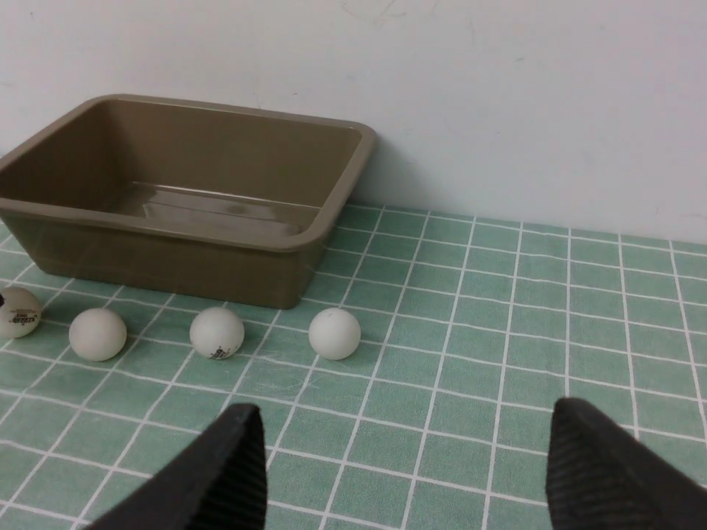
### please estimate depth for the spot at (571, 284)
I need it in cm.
roughly 59.9 centimeters

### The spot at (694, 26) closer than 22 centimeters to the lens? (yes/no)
no

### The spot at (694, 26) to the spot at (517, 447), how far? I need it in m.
roughly 0.366 meters

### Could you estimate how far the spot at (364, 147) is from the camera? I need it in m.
roughly 0.623 meters

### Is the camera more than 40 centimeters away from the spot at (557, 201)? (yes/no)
yes

